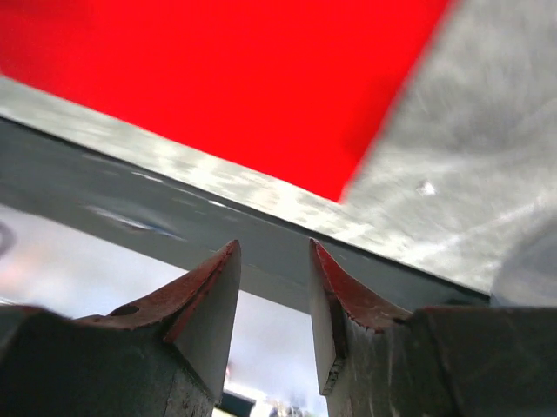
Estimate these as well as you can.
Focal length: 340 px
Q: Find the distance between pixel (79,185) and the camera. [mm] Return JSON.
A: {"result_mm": 293}
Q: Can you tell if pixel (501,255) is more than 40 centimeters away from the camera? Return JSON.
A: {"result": false}
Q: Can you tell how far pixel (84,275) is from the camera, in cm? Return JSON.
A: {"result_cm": 44.0}
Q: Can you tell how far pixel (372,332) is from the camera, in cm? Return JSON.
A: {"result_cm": 4.3}
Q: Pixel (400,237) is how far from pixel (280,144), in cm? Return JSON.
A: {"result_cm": 10.6}
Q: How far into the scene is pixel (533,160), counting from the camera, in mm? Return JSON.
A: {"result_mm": 171}
